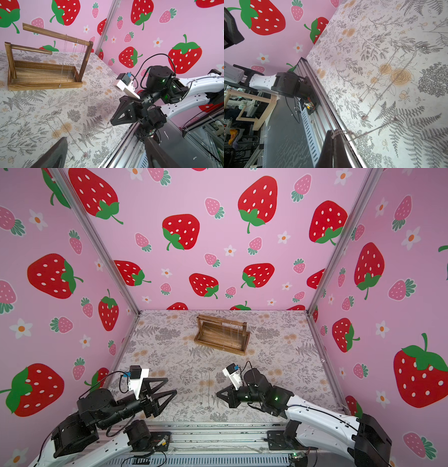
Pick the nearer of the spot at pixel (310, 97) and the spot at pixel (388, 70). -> The spot at pixel (388, 70) is in front.
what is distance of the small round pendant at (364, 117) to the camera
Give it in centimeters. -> That's 24.0 cm.
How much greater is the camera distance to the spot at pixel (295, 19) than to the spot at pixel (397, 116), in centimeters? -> 32.2 cm.
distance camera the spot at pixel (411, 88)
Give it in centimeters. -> Roughly 20.1 cm.
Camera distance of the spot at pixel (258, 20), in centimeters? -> 45.1 cm from the camera.
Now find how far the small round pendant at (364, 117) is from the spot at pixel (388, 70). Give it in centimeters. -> Roughly 12.6 cm.
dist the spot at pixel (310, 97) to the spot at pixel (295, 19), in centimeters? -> Roughly 43.2 cm in a straight line.
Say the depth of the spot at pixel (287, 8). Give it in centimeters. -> About 48.1 cm.
